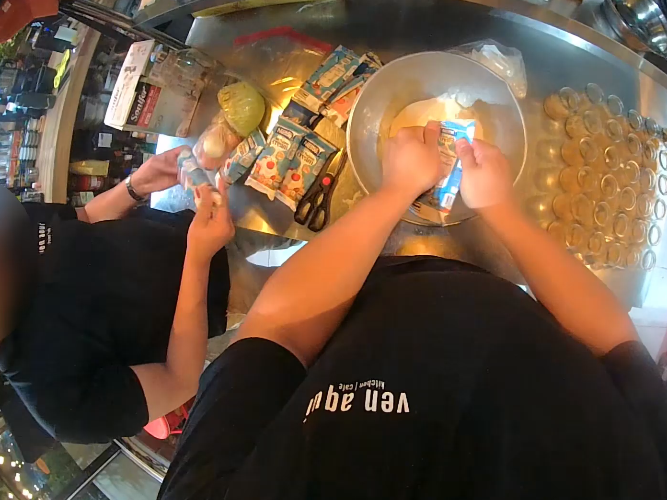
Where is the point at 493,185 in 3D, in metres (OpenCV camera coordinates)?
(0.209, -0.088, 0.342)

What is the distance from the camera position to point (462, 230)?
587mm

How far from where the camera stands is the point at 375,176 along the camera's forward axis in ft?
1.781

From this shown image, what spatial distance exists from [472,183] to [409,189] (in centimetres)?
8.8

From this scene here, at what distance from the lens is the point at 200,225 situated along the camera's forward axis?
470mm

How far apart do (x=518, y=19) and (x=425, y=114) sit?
38.3cm

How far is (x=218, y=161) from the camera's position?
2.179 feet

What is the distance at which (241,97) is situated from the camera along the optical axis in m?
0.607

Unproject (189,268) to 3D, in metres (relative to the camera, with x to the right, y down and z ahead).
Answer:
(-0.255, 0.031, 0.473)

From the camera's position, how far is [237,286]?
0.739 m

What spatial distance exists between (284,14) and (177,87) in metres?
0.339

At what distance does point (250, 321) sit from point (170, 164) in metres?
0.390

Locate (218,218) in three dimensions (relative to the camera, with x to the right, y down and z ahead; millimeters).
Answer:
(-198, -52, 476)

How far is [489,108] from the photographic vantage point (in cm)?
47.4

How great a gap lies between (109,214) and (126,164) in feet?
4.376

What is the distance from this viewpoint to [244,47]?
65.3 cm

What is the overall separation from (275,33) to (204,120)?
0.313m

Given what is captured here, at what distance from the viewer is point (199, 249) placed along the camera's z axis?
1.530 ft
